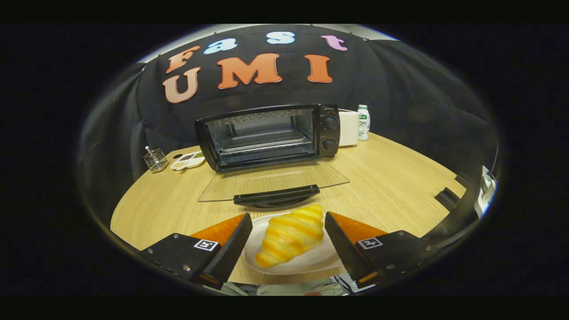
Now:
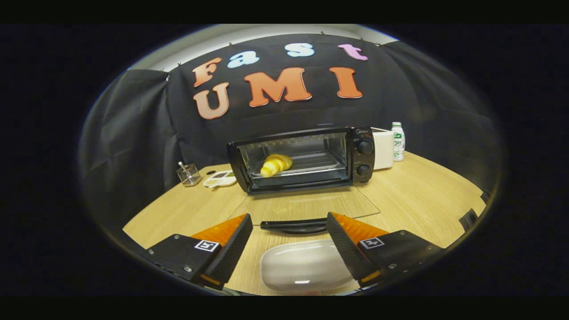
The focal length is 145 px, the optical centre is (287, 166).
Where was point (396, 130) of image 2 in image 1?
[362, 112]
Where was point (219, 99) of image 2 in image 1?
[188, 83]
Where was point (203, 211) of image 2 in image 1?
[174, 194]
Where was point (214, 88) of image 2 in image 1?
[185, 73]
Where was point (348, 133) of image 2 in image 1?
[314, 109]
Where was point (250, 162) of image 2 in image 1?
[217, 139]
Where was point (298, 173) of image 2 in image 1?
[266, 147]
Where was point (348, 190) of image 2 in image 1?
[315, 163]
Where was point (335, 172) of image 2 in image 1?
[302, 146]
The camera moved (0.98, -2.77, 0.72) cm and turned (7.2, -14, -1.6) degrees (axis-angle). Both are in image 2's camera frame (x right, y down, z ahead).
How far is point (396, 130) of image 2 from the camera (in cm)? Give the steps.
Same point in image 1: (362, 112)
Lens distortion: too large to triangulate
Depth by eye ~ 46.3 cm
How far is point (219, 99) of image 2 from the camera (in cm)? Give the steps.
Same point in image 1: (188, 83)
Lens distortion: too large to triangulate
Depth by eye ~ 77.7 cm
